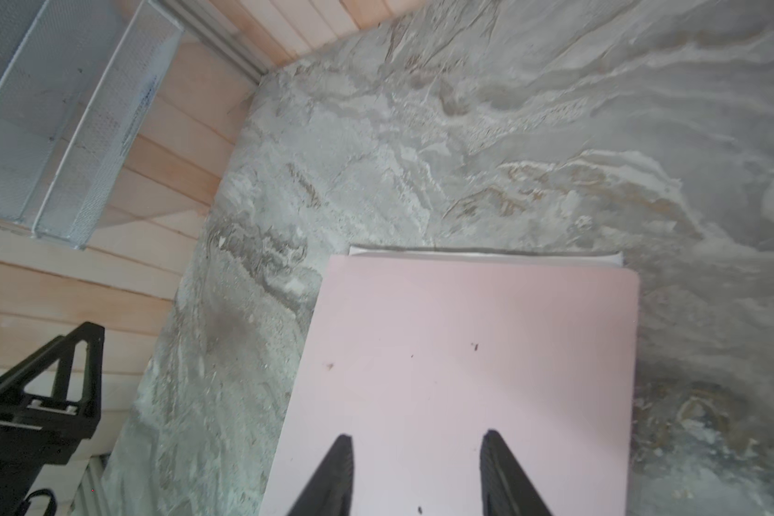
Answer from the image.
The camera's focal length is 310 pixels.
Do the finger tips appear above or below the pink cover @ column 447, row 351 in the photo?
below
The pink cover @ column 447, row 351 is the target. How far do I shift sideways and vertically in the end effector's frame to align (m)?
0.026m to the right / 0.051m down
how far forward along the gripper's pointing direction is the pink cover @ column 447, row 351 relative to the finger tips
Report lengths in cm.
10.4cm
